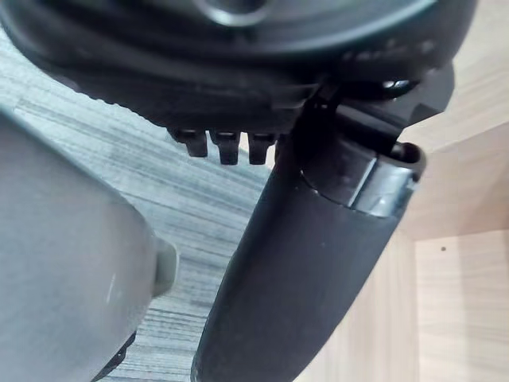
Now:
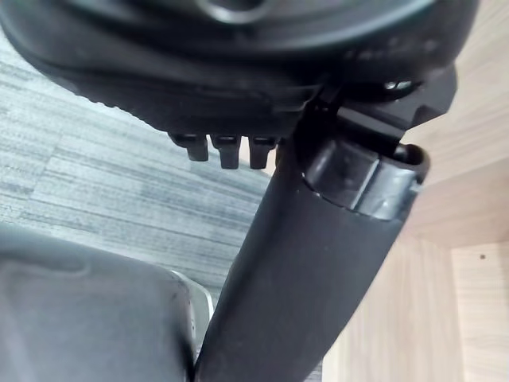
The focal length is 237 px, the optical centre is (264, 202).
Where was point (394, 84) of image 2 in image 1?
on the gripper
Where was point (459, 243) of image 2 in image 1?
[423, 235]
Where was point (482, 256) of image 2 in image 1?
[443, 248]
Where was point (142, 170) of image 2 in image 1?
[113, 132]
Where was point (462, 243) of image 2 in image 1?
[426, 235]
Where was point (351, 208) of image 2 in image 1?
moved
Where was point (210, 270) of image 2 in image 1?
[177, 241]
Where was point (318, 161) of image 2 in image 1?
moved
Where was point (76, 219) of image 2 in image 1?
hidden
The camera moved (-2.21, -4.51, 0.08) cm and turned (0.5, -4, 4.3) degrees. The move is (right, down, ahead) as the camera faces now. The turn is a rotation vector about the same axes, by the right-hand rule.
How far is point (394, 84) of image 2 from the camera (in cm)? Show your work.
Match in image 1: it moves with the camera, so can't triangulate
Depth ≈ 5.2 cm
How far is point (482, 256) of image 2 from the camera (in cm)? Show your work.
Match in image 1: (443, 248)
Lens distortion: small
With the camera's turn undone = (443, 248) rotated by (-0.5, 4, -4.3) degrees = (474, 238)
Shift in y = 238 - 256 = -18 px
Pixels from centre = 238 - 202 = 36 px
Depth = (focal length * move down - pixels from centre * move ahead) / shift = (237 * (-4.51) - 36 * 0.08) / (-18) = (-1068.87 - 2.88) / (-18) = -1071.75 / (-18) = 59.5 cm
